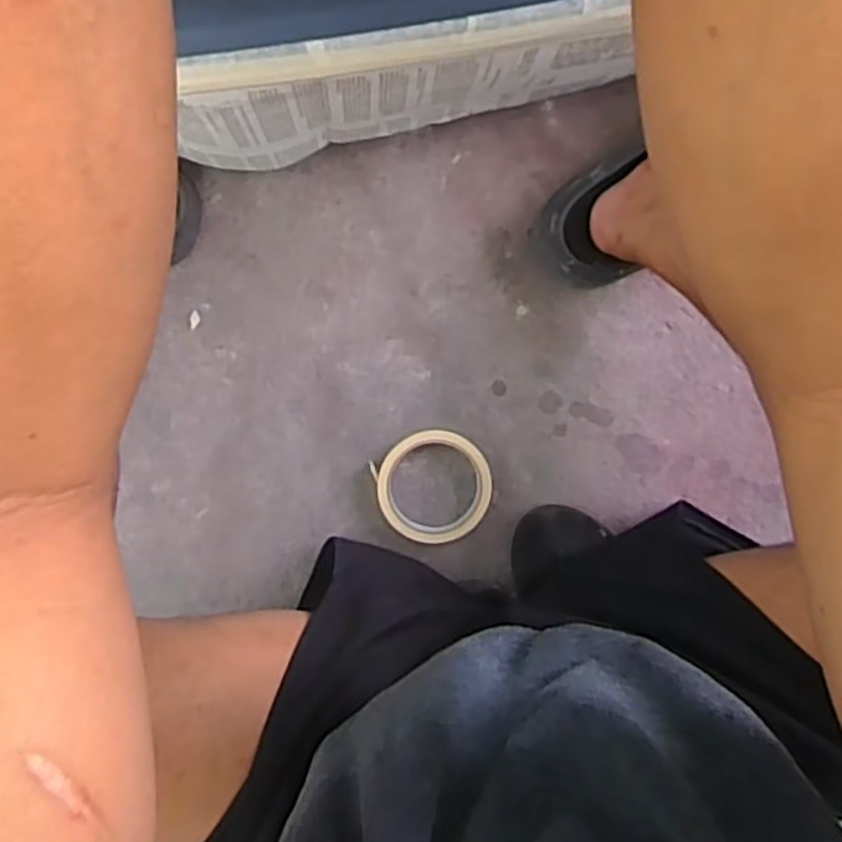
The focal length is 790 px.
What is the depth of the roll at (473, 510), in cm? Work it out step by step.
Endpoints: (373, 481), (493, 481)
True size ≈ 10.3 cm
Size in pixels = 493 - 373 = 120 px
Depth = focal length · true size / size in pixels = 790 · 10.3 / 120 = 67.8 cm
